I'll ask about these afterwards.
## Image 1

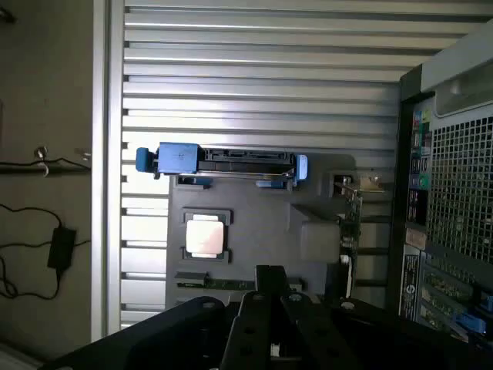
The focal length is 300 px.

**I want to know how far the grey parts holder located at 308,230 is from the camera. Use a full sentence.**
The distance between the lens and the grey parts holder located at 308,230 is 0.22 meters.

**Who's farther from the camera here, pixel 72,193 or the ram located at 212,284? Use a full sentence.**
Of the two, pixel 72,193 and the ram located at 212,284, the farther is pixel 72,193.

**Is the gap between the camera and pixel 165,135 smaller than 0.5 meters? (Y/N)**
Y

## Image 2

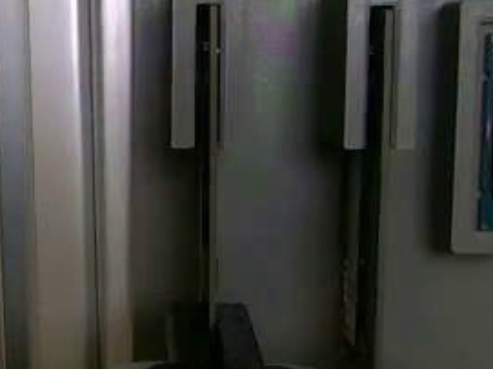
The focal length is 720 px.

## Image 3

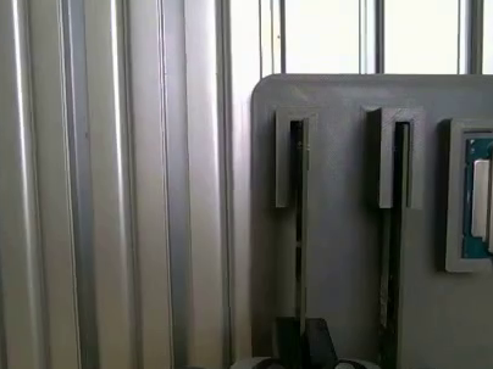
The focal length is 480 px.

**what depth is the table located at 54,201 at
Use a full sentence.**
The distance from the camera to the table located at 54,201 is 0.20 meters.

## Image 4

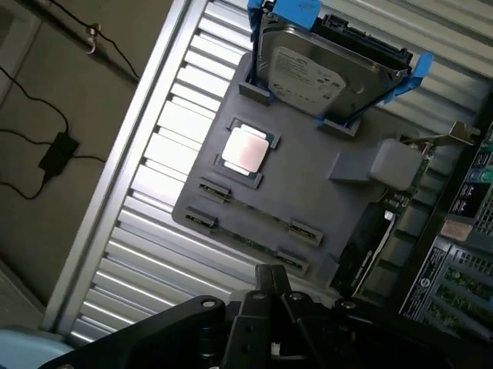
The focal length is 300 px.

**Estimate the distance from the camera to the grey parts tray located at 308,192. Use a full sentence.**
The camera sees the grey parts tray located at 308,192 at a depth of 0.34 meters.

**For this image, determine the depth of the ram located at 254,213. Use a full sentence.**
The depth of the ram located at 254,213 is 0.34 meters.

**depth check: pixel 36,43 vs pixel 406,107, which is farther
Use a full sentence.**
Out of pixel 36,43 and pixel 406,107, the one further from the camera is pixel 36,43.

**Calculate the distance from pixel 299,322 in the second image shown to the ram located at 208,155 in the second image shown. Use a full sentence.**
From pixel 299,322 in the second image shown to the ram located at 208,155 in the second image shown it is 0.05 meters.

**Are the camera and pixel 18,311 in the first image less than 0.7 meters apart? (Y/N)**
N

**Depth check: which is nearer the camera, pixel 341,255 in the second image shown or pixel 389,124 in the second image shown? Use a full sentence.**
Measured from the camera, the closer of pixel 341,255 in the second image shown and pixel 389,124 in the second image shown is pixel 389,124 in the second image shown.

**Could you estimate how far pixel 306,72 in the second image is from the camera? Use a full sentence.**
The camera is separated from pixel 306,72 in the second image by 0.17 meters.

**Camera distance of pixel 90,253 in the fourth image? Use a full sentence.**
Relative to the camera, pixel 90,253 in the fourth image sits at a depth of 0.36 meters.

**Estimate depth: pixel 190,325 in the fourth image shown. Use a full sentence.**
Along the camera's viewing axis, pixel 190,325 in the fourth image shown is 0.09 meters out.

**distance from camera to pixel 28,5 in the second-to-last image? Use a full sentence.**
The camera sees pixel 28,5 in the second-to-last image at a depth of 0.20 meters.

